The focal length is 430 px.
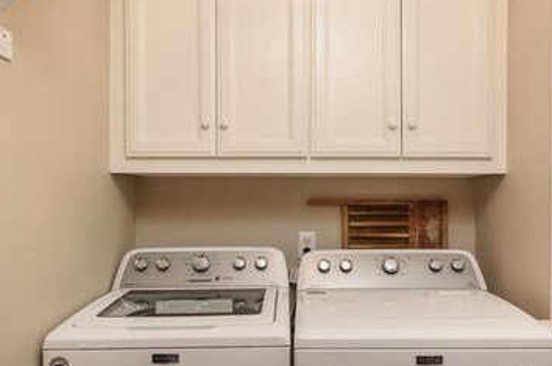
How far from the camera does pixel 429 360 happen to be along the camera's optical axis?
1090 millimetres

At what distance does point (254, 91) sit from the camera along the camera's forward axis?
1.75 m

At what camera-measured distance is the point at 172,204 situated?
6.99 feet

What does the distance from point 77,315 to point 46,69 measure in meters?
0.74

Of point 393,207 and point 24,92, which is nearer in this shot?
point 24,92

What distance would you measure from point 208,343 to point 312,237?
92 cm

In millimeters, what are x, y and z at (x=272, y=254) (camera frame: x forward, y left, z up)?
(1807, 6, -308)

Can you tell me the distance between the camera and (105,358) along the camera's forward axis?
3.98 feet

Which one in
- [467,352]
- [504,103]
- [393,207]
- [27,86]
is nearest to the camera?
[467,352]

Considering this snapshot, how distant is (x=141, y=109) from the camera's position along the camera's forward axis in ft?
5.90

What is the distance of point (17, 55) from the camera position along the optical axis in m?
1.25

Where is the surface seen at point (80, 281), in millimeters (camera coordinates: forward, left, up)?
(1533, 646, -340)

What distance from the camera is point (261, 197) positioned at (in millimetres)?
2083

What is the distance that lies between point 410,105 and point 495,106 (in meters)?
0.34

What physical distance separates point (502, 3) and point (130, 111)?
59.4 inches

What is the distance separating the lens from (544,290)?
1.31 m

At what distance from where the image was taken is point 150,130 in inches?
70.6

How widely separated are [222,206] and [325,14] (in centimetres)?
96

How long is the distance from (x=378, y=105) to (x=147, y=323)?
1.13 metres

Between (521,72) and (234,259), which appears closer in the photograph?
(521,72)

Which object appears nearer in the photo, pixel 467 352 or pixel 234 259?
pixel 467 352

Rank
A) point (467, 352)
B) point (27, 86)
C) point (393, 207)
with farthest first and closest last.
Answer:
1. point (393, 207)
2. point (27, 86)
3. point (467, 352)

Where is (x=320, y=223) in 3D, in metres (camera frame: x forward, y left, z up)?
(2.03, -0.22, -0.20)
